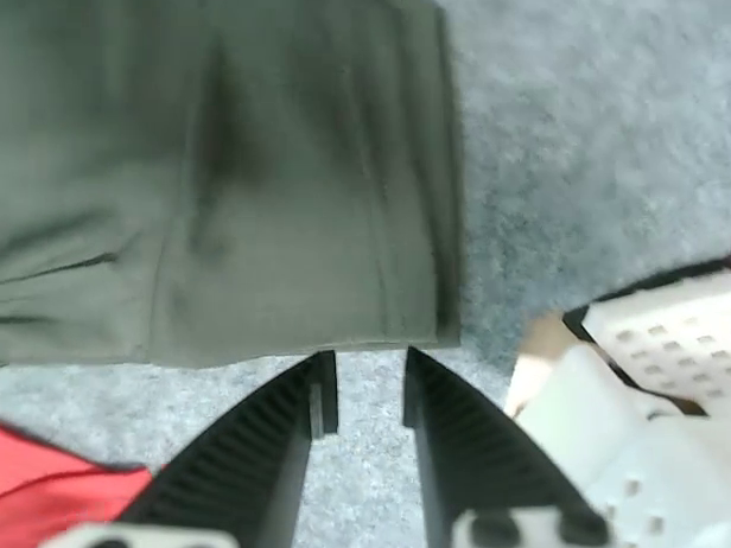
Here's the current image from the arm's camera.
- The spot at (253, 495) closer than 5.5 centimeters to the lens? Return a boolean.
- false
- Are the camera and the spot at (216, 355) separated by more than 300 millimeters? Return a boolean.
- false
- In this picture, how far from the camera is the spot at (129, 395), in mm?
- 208 millimeters
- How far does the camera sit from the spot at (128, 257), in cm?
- 18.6 centimeters
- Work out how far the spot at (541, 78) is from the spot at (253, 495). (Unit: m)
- 0.141 meters
